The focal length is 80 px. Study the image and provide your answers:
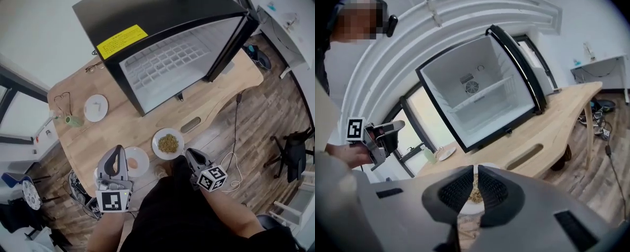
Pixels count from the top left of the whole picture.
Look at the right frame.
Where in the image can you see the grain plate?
(468, 208)

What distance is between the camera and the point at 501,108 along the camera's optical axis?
524mm

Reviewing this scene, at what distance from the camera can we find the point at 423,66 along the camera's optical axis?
0.934ft

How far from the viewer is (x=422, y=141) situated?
1.18 meters

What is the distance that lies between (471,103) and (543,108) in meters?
0.41

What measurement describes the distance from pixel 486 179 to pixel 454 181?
0.04 metres

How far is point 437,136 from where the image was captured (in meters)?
1.25

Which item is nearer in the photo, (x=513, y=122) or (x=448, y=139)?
(x=513, y=122)

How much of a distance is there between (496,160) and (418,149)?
146.3 centimetres

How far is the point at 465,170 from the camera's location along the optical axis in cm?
9.2

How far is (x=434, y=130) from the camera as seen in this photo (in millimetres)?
1228

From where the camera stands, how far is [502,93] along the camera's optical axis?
1.656 ft

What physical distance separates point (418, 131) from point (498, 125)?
1.25 meters

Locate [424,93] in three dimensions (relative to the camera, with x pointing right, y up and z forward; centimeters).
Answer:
(-75.8, 51.4, 112.8)

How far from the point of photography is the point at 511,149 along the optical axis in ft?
0.80

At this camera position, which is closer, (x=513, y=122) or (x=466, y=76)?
(x=513, y=122)

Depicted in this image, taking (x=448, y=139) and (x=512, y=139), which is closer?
(x=512, y=139)

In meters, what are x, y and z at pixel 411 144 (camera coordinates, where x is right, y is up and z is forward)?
(-1.111, -0.327, 1.255)
